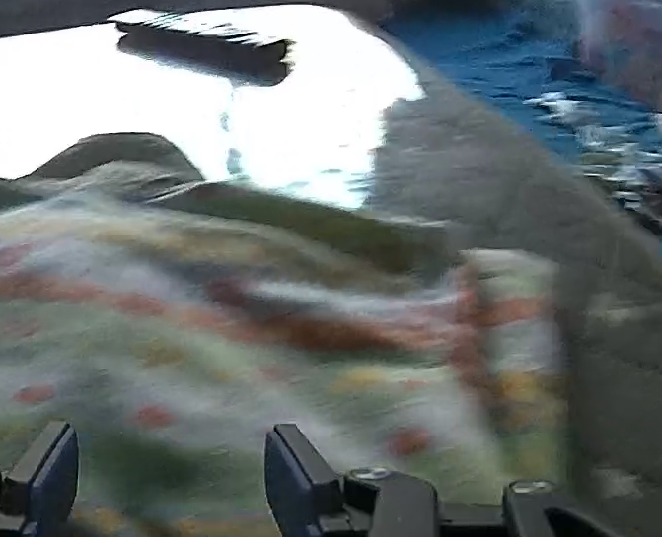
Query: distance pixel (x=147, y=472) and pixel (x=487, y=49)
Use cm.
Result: 160 centimetres.
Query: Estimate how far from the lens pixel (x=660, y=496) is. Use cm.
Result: 20 centimetres.
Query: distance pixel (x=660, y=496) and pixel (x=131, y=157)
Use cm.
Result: 27 centimetres.
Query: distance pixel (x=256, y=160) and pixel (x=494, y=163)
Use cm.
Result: 13 centimetres.
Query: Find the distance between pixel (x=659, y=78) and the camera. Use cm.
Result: 130 centimetres.
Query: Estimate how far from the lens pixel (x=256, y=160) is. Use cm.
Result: 38 centimetres.
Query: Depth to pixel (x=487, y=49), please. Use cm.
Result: 162 centimetres.
